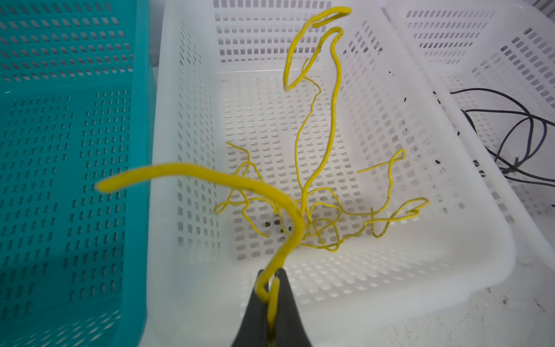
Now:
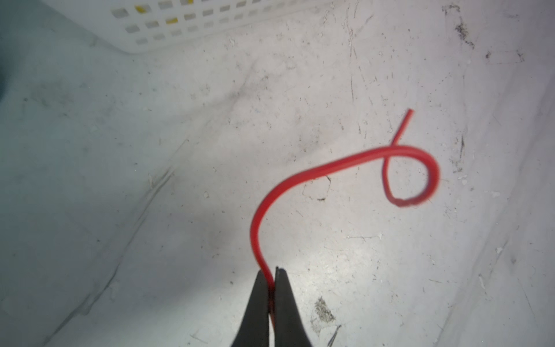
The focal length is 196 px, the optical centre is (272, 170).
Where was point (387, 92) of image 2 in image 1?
[411, 325]
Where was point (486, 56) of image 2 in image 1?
[504, 303]
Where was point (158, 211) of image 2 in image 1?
out of view
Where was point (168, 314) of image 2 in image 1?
out of view
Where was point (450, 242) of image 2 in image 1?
out of view
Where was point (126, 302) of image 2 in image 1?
out of view
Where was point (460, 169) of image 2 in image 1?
out of view
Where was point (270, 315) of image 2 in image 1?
on the gripper
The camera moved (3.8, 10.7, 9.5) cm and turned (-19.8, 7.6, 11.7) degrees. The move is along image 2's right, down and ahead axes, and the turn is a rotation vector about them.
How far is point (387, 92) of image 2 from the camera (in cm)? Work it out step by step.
In image 1: (411, 325)
Lens distortion: small, but non-square pixels can throw off triangulation
Estimated depth ≈ 17.2 cm
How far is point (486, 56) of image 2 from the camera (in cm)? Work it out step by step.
In image 1: (504, 303)
Lens distortion: small, but non-square pixels can throw off triangulation
Estimated depth ≈ 19.7 cm
